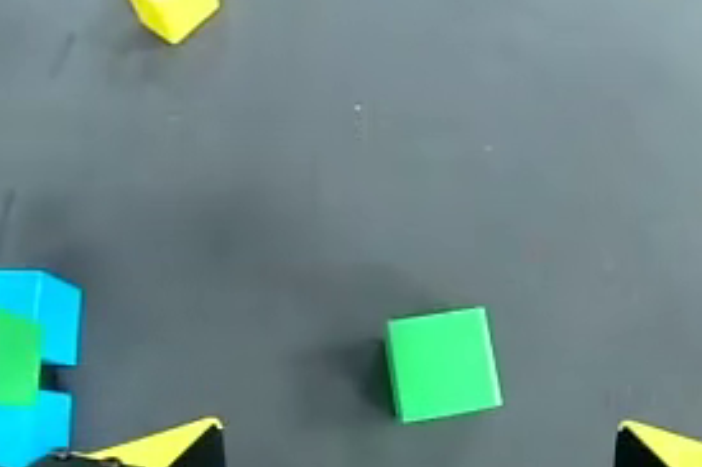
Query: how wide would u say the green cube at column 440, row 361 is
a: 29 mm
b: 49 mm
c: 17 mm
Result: a
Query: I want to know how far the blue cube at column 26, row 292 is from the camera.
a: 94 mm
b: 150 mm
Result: b
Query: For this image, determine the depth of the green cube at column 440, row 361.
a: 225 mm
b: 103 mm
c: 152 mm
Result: c
